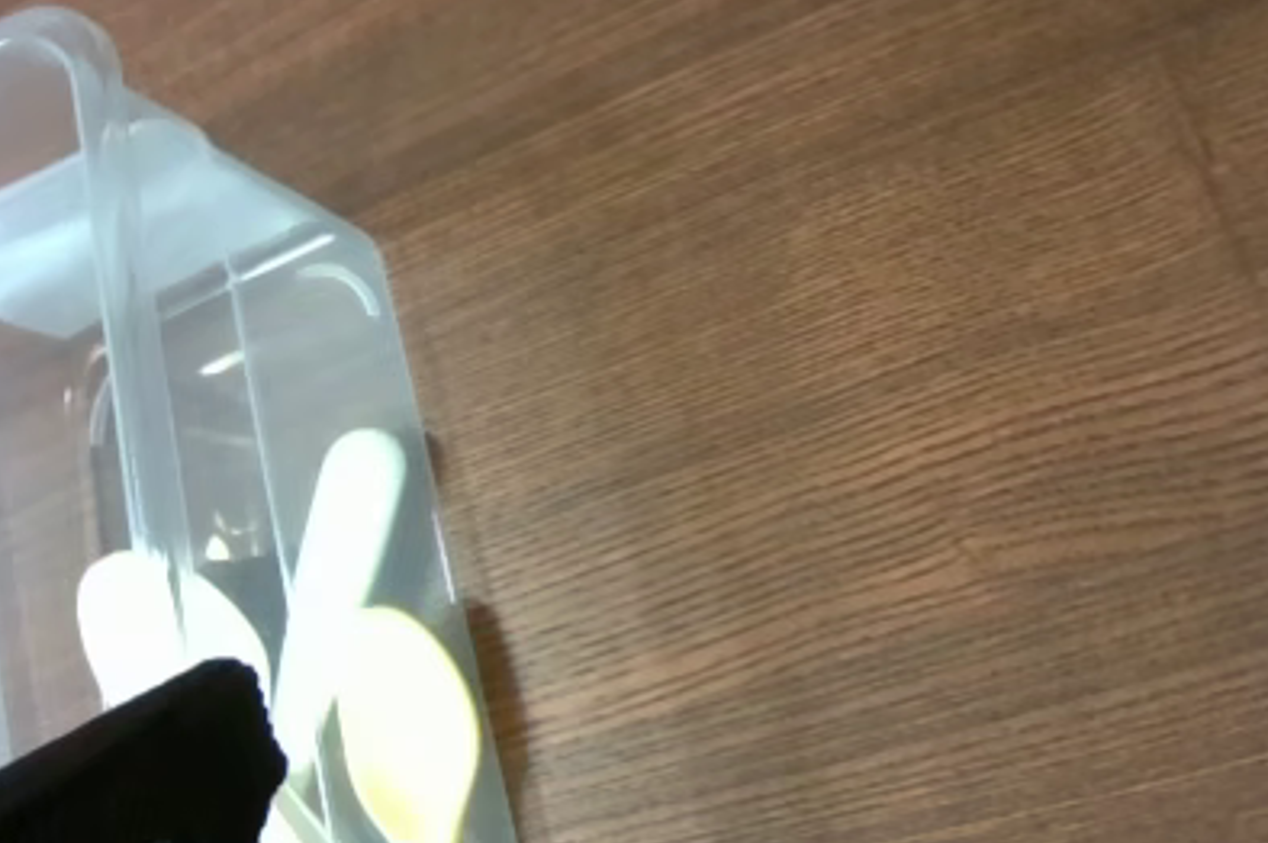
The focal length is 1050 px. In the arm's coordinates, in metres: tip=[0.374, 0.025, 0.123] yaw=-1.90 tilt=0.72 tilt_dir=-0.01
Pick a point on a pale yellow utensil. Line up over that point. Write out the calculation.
Pale yellow utensil: at (410, 712)
Going straight down, the gripper lands at: (946, 651)
Gap right in the image ≈ -0.128 m
Gap up in the image ≈ -0.016 m
Image right, in the arm's axes = (cos(yaw), sin(yaw)) = (cos(-1.90), sin(-1.90)) = (-0.323, -0.946)
Image up, in the arm's axes = (-sin(yaw), cos(yaw)) = (0.946, -0.323)
Move = gap right * image right + gap up * image up = -0.128 * (-0.323, -0.946) + (-0.016) * (0.946, -0.323) = (0.026, 0.126) m
Goal = tip + move = (0.374, 0.025) + (0.026, 0.126) = (0.400, 0.151) m
Distance to move = sqrt(0.026^2 + 0.126^2) = 0.129 m
Lined up already (within 0.02 m)? 0.129 >= 0.02, so no
